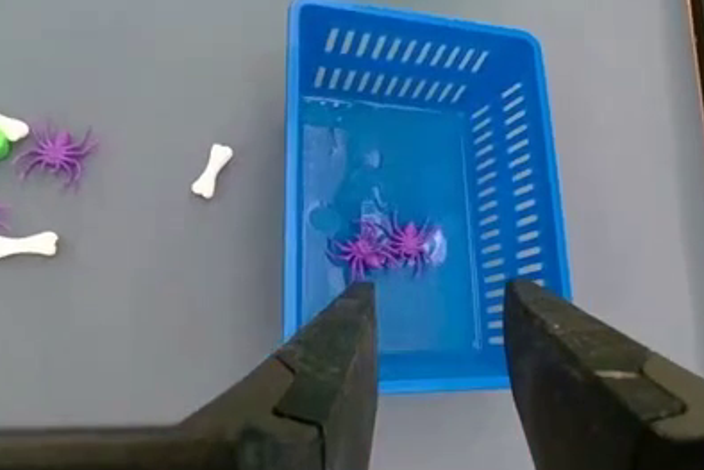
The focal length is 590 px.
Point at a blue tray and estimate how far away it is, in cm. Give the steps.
Position in the image: (524, 181)
Edges: (426, 390), (429, 15)
Size in the image = sqrt((429 - 426)^2 + (390 - 15)^2) = 375 px
Actual size: about 15.1 cm
Distance from the camera = focal length * actual size / size in the image = 590 * 15.1 / 375 = 23.8 cm
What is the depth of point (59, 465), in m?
0.035
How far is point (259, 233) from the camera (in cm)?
25.7
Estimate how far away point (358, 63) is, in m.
0.262
